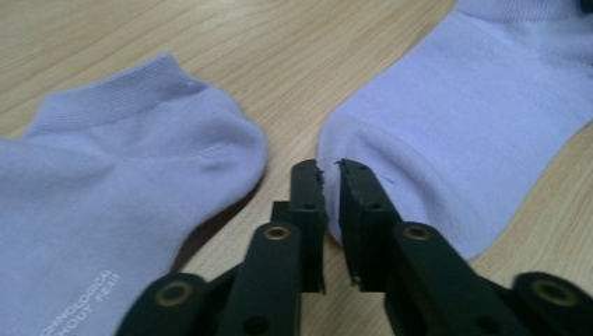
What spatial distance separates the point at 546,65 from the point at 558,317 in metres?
0.148

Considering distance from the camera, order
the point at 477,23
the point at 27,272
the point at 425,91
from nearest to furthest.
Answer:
the point at 27,272 → the point at 425,91 → the point at 477,23

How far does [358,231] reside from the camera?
0.076 meters

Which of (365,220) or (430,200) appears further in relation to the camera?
(430,200)

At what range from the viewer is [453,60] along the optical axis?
0.147 m

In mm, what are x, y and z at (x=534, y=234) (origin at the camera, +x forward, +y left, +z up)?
(123, -97, -27)

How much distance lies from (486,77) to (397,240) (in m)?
0.117

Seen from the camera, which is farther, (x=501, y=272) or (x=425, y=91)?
(x=425, y=91)

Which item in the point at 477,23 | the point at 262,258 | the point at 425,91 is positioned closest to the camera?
the point at 262,258

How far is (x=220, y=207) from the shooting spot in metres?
0.113

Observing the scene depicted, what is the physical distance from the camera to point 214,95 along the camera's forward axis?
132 millimetres

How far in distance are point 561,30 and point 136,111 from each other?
0.694 ft

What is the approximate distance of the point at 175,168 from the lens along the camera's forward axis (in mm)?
119

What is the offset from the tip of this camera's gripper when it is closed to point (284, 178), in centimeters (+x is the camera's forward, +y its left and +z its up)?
(1.3, 1.5, 0.3)

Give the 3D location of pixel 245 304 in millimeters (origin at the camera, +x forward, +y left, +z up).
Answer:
(51, 9, -23)

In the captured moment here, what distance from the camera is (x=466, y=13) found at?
0.534ft

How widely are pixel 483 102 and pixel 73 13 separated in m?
0.204

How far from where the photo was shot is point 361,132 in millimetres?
117

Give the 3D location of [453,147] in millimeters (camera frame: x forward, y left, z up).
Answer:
(121, -63, 8)

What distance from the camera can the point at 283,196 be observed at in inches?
4.85

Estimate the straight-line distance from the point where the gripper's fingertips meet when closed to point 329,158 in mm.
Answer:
11

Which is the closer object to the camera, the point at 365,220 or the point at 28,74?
the point at 365,220

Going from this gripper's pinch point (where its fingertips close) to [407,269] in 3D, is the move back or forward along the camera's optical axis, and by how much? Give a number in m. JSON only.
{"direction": "back", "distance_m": 0.052}

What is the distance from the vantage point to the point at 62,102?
0.126 m

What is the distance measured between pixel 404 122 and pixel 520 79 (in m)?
0.069

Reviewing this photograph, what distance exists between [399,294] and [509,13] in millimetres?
167

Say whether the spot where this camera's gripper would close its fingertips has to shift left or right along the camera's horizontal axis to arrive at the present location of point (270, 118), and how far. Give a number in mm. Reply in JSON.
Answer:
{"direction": "left", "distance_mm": 21}
